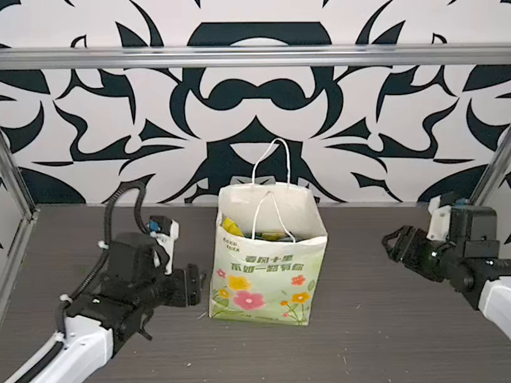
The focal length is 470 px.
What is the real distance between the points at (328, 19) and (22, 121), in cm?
70.5
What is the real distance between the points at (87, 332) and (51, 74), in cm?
66.8
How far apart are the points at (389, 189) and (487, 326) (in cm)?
69.7
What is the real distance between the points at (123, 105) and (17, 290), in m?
0.487
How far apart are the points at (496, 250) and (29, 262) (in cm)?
102.8
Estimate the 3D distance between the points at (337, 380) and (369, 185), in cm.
54.3
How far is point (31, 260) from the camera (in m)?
1.198
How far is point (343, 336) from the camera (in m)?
1.012
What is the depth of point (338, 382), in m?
0.934
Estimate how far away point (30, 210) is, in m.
1.266
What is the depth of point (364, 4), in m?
0.894
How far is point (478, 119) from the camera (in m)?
1.095
